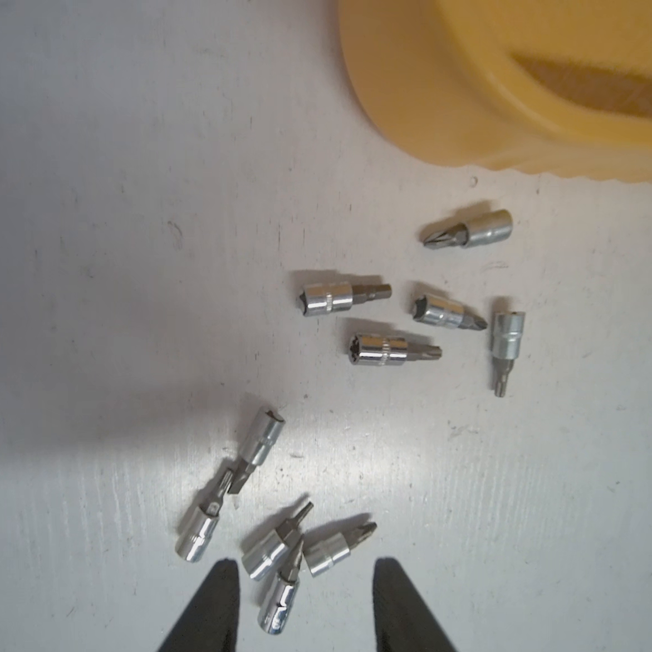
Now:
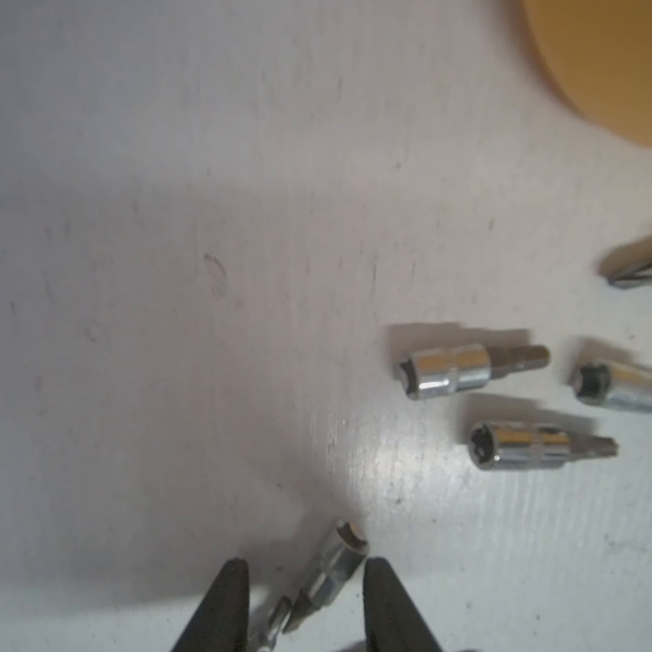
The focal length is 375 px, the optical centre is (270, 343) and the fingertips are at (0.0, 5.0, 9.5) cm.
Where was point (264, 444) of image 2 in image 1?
[211, 353]
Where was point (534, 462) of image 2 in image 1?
[385, 359]
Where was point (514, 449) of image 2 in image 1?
[372, 350]
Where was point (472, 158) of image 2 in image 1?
[335, 167]
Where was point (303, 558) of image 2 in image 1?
[240, 440]
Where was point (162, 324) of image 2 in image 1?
[139, 267]
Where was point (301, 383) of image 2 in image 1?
[235, 310]
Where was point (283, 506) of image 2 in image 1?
[225, 399]
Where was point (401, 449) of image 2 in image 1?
[305, 356]
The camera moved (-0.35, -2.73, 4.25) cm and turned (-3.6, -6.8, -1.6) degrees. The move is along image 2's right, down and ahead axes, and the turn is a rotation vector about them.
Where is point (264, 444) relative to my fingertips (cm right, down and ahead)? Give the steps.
Match in image 1: (211, 353)
Lens distortion: small
With the camera's turn undone = (211, 353) rotated by (3.6, 6.8, 1.6) degrees = (256, 328)
Disparity in y = 328 - 444 = -116 px
Pixels from centre = 328 - 343 = -15 px
Depth = (focal length × move down - pixels from centre × move ahead) / disparity = (375 × (-2.73) - (-15) × 4.25) / (-116) = (-1023.75 - (-63.75)) / (-116) = -960 / (-116) = 8.3 cm
Right of the camera = (x - centre x) × depth / focal length = (264 - 270) × 8.3 / 375 = -0.1 cm
Down from the camera = (y - centre y) × depth / focal length = (444 - 343) × 8.3 / 375 = 2.2 cm
From the fingertips = (right, down, depth) - fingertips = (-0.1, 2.2, 8.3) - (0.0, 5.0, 9.5) = (-0.1, -2.8, -1.2) cm
Between the fingers? no
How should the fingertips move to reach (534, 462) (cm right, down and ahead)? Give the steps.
Match in image 1: (385, 359)
Lens distortion: small
With the camera's turn undone = (385, 359) rotated by (3.6, 6.8, 1.6) degrees = (435, 340)
Disparity in y = 340 - 462 = -122 px
Pixels from centre = 340 - 343 = -3 px
Depth = (focal length × move down - pixels from centre × move ahead) / disparity = (375 × (-2.73) - (-3) × 4.25) / (-122) = (-1023.75 - (-12.75)) / (-122) = -1011 / (-122) = 8.3 cm
Right of the camera = (x - centre x) × depth / focal length = (534 - 270) × 8.3 / 375 = 5.8 cm
Down from the camera = (y - centre y) × depth / focal length = (462 - 343) × 8.3 / 375 = 2.6 cm
From the fingertips = (right, down, depth) - fingertips = (5.8, 2.6, 8.3) - (0.0, 5.0, 9.5) = (5.8, -2.4, -1.2) cm
Between the fingers? no
